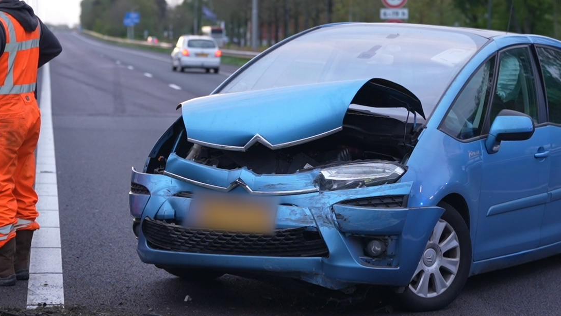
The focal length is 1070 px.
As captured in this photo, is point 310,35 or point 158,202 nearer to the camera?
point 158,202

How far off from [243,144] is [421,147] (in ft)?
3.03

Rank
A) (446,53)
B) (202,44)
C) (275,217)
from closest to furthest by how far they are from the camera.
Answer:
(275,217) < (446,53) < (202,44)

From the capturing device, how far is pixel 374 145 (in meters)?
5.87

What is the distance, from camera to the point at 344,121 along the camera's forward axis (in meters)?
5.87

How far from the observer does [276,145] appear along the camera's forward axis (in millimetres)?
5400

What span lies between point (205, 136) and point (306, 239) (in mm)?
801

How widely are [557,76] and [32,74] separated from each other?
337 cm

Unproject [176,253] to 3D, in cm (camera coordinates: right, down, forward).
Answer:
(-54, 50, 558)

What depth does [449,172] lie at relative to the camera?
5.64 metres

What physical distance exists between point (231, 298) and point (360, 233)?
1.06m

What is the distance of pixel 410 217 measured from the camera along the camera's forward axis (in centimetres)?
535

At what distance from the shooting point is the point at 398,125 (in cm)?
590

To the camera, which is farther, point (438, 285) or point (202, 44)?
point (202, 44)

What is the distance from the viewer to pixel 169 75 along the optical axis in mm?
39397

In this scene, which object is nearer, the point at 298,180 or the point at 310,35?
the point at 298,180

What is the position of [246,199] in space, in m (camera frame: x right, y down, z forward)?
(-0.17, 0.21, 5.37)

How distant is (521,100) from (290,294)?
1.88 meters

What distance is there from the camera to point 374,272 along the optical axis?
534 centimetres

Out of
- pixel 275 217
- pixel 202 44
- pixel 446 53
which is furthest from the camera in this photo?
pixel 202 44

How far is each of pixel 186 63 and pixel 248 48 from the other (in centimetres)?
2443

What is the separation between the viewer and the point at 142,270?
6618 millimetres

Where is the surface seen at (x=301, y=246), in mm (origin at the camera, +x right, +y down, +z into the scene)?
(106, 437, 5311)
